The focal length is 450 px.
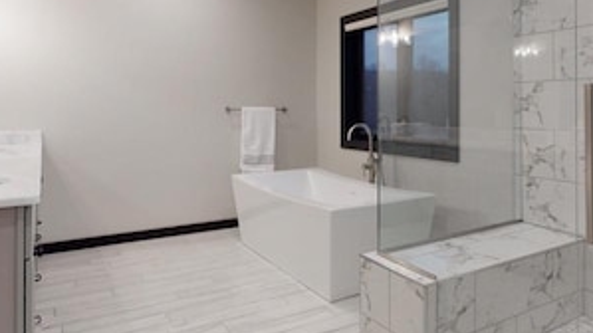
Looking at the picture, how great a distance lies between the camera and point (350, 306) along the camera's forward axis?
9.32 feet

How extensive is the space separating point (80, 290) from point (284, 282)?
1.29 metres

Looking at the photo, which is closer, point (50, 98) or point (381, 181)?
point (381, 181)

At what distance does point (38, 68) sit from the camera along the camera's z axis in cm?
392

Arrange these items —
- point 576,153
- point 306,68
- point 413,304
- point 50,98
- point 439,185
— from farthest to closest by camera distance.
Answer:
point 306,68, point 50,98, point 439,185, point 576,153, point 413,304

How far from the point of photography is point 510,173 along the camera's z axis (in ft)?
9.02

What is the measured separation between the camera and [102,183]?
4208mm

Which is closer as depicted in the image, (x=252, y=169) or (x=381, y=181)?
(x=381, y=181)

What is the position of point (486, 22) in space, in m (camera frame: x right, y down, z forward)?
(1.25, -0.93, 2.67)

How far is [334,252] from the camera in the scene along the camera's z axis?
2.90m

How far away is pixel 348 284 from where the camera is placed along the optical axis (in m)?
2.96

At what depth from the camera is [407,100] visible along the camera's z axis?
3157 mm

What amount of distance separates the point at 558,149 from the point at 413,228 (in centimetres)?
99

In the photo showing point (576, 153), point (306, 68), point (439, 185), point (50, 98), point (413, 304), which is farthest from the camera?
point (306, 68)

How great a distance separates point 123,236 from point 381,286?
2.81 meters

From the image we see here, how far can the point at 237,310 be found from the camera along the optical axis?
2.88 m

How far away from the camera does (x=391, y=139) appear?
3.21 metres

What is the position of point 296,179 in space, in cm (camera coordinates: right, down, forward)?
(5, 9, 434)

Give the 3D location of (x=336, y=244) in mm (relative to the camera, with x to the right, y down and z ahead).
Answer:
(280, 466, 2898)

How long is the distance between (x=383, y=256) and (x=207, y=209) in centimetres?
262

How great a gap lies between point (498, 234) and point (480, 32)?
4.17 feet

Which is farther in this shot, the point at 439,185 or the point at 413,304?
the point at 439,185

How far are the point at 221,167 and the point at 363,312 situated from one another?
2599mm
